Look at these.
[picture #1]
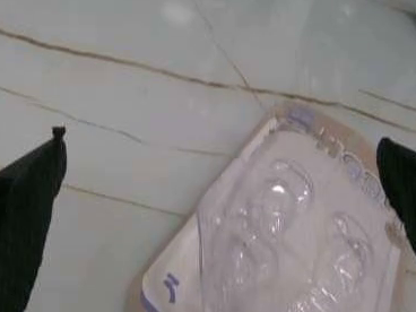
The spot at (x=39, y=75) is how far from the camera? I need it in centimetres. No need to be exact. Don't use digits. twenty-three centimetres
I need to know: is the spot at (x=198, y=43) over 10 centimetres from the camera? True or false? true
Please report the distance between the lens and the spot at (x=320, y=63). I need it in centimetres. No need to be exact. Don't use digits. thirty-five centimetres
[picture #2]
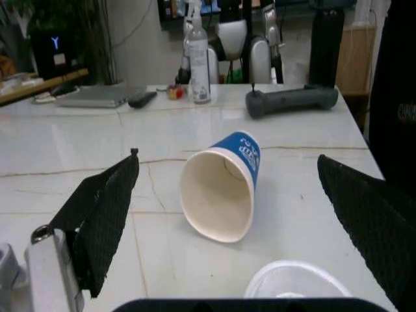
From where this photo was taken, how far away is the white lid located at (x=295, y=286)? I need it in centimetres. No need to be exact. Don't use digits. nineteen centimetres
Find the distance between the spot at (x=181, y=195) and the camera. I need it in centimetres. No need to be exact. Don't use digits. twenty-five centimetres
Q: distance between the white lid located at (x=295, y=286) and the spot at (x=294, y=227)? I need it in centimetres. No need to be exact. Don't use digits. eight centimetres
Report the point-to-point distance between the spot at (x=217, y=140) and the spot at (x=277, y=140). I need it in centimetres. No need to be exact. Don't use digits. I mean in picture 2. twelve centimetres
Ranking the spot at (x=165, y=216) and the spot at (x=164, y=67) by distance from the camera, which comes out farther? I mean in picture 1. the spot at (x=164, y=67)
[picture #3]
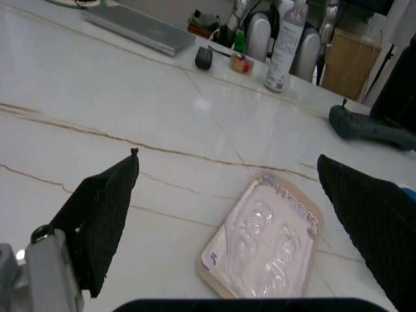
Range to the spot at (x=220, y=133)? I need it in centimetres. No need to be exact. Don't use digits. forty centimetres
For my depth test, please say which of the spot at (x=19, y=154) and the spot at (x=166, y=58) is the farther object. the spot at (x=166, y=58)
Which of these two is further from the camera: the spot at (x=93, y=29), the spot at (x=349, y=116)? the spot at (x=93, y=29)
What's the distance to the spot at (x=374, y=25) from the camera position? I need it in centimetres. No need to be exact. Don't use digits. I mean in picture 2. one hundred sixty-two centimetres
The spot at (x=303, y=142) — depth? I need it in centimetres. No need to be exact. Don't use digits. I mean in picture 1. twenty-seven centimetres
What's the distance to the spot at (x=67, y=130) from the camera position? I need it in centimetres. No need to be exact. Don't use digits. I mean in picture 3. thirty-two centimetres
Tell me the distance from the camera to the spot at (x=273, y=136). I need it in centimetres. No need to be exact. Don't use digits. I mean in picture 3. forty-four centimetres
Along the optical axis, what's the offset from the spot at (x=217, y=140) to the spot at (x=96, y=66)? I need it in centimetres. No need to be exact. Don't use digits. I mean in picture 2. two hundred ten centimetres
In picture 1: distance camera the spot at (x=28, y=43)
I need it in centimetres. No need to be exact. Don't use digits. twenty-five centimetres
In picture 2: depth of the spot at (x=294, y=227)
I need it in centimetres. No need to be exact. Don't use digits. twenty-six centimetres
